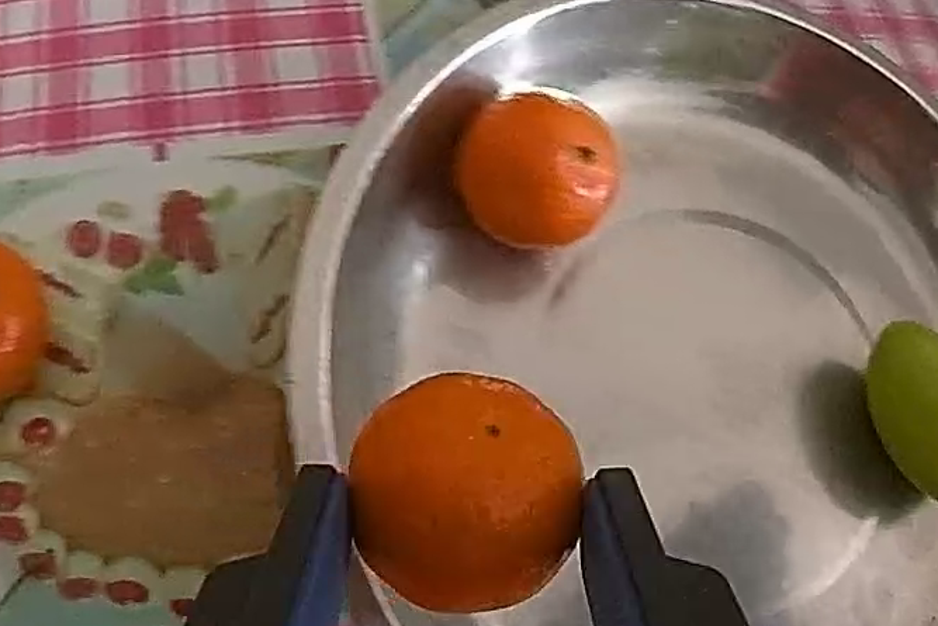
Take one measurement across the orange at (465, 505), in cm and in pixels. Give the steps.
Physical span: about 3.5 cm
Endpoints: (465, 374), (465, 612)
Span in pixels = 612 - 374 = 238 px
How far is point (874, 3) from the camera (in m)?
0.303
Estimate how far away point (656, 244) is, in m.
0.234
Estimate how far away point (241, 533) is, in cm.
18.0
